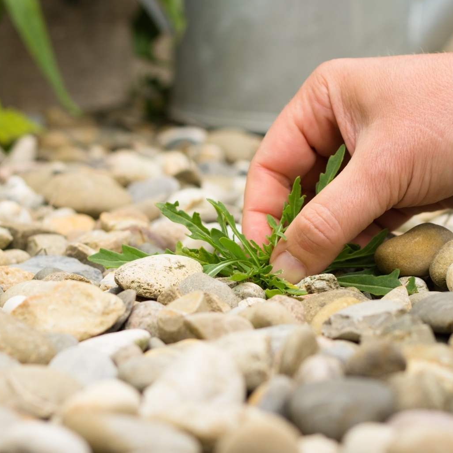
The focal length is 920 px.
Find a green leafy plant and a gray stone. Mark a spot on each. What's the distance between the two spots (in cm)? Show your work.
Green leafy plant: pixel (256, 255), depth ≈ 44.4 cm
Gray stone: pixel (339, 405), depth ≈ 30.5 cm
Gap across the image ≈ 5.6 cm
Depth gap = 44.4 − 30.5 = 13.9 cm
Straight-line distance = √(gap across the image² + depth gap²) = √(5.6² + 13.9²) = 15.0 cm
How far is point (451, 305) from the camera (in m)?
0.37
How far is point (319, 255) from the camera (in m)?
0.43
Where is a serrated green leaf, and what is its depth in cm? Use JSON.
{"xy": [116, 257], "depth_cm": 44.5}
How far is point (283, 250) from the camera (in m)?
0.43
